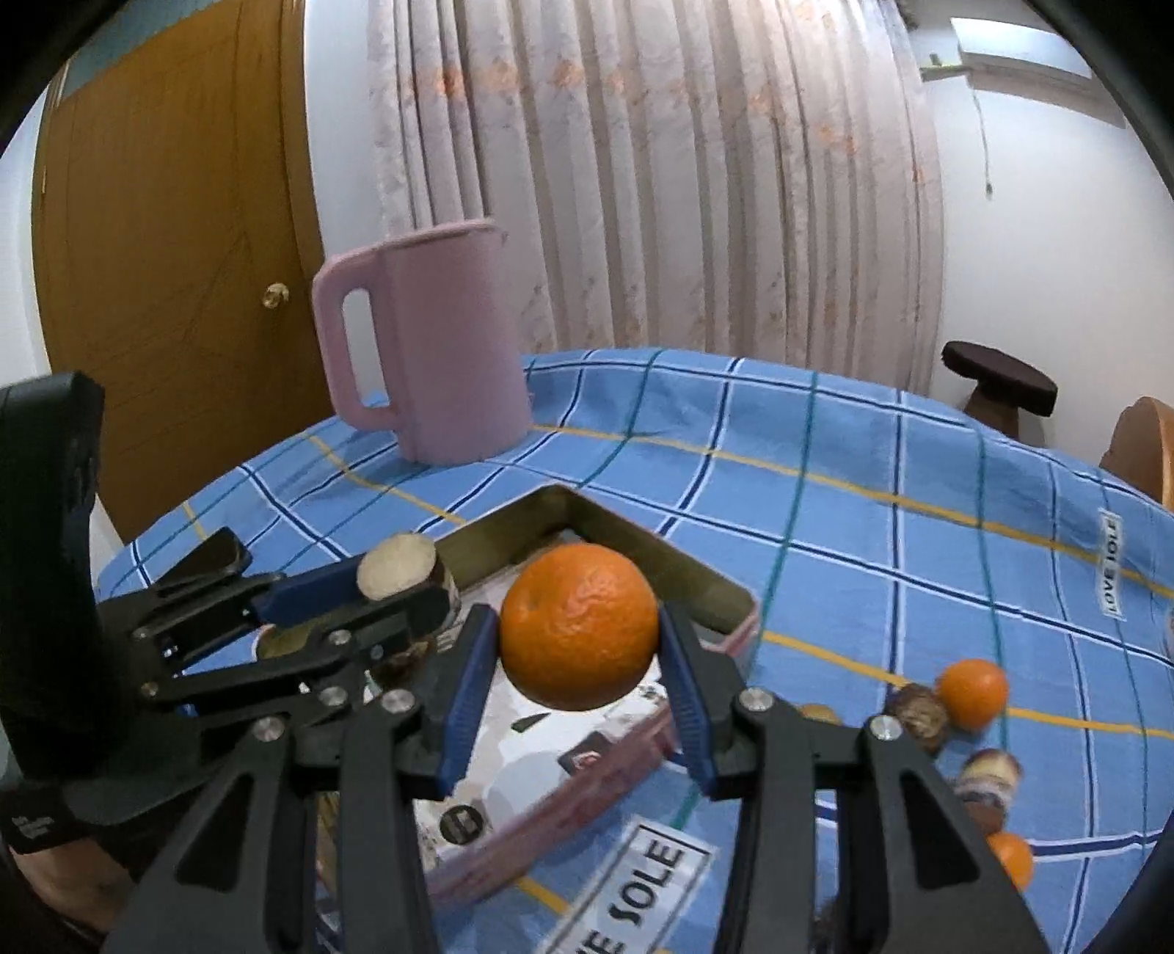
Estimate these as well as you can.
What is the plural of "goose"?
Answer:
geese
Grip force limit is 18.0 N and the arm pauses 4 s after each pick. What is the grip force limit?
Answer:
18.0 N
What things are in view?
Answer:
A gripper holding an orange fruit, a shallow box, a pink jug, more small round items, a curtain and a door.
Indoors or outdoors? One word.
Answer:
indoors
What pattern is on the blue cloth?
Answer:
crossing lines, like a plaid
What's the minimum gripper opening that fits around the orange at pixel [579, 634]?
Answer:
4.0 cm.
